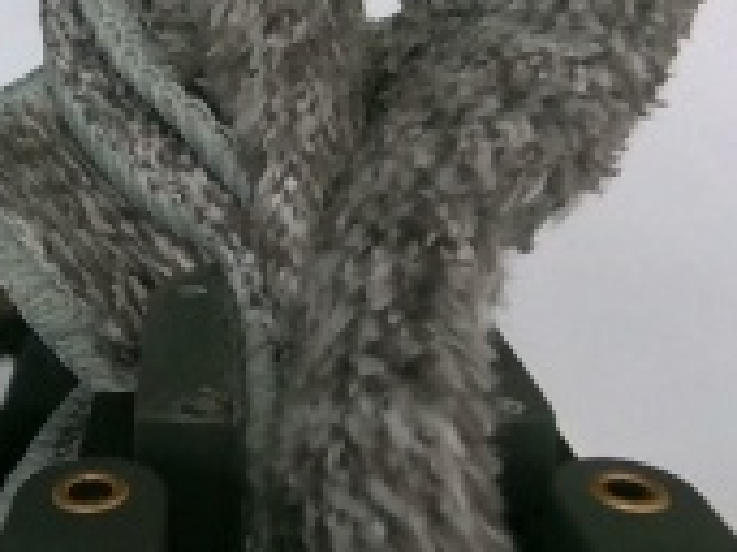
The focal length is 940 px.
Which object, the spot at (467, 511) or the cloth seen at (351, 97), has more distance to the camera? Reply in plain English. The farther one is the cloth seen at (351, 97).
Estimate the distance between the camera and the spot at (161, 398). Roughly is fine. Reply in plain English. It's 0.08 m away.
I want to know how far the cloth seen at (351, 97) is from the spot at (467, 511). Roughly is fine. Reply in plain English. Best guess: 0.05 m.
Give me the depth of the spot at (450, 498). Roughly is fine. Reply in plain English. Maybe 0.07 m.
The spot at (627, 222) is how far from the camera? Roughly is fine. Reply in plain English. The spot at (627, 222) sits about 0.30 m away.
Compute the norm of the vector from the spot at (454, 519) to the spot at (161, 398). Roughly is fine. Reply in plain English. Approximately 0.03 m.
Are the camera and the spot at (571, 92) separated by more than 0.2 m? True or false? false
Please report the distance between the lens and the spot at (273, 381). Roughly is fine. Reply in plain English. 0.09 m or so.
